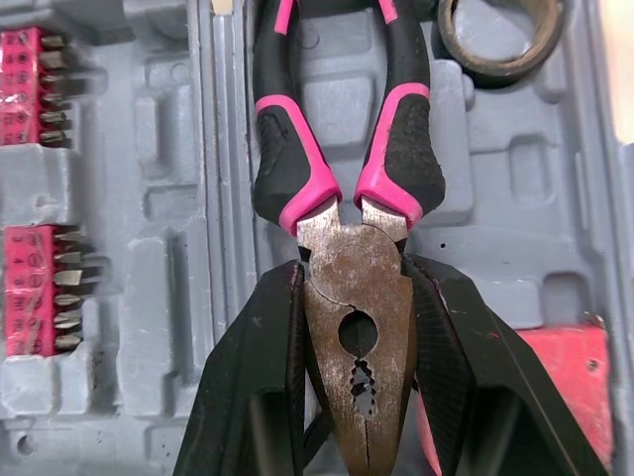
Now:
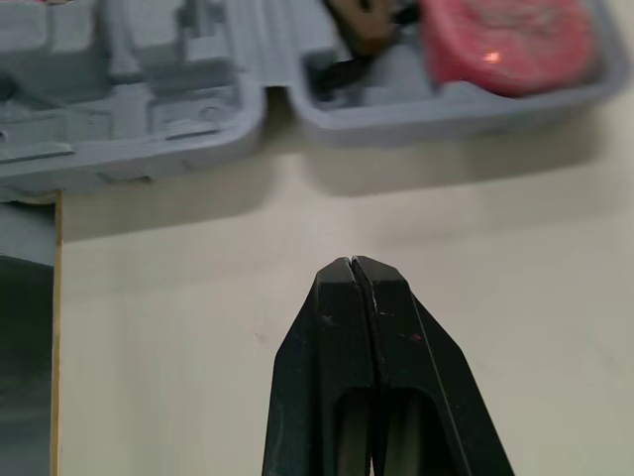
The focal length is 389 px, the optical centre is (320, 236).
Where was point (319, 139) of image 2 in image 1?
out of view
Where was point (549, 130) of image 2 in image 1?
out of view
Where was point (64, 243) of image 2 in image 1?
out of view
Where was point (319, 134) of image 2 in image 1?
out of view
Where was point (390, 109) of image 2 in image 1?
out of view
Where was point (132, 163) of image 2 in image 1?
out of view
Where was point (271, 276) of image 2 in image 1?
out of view
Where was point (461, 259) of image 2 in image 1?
out of view
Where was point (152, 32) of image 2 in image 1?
[174, 402]
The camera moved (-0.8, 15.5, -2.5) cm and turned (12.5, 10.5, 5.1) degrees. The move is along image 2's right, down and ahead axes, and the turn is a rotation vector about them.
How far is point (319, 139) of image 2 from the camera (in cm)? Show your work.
In image 1: out of view, so can't triangulate
Depth: about 12.6 cm
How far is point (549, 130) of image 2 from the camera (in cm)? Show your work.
In image 1: out of view, so can't triangulate
Depth: about 14.1 cm
